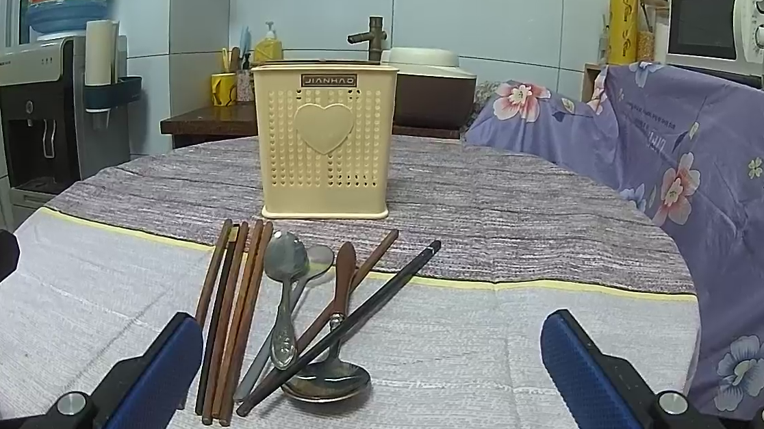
- Check whether the cream perforated utensil holder measures more than 6.5 cm from side to side.
- Yes.
- The long black chopstick at column 387, row 291 and the cream perforated utensil holder at column 326, row 118: distance?
- 19 cm.
- Seen from the camera, which is farther off, the cream perforated utensil holder or the long black chopstick at column 387, row 291?
- The cream perforated utensil holder.
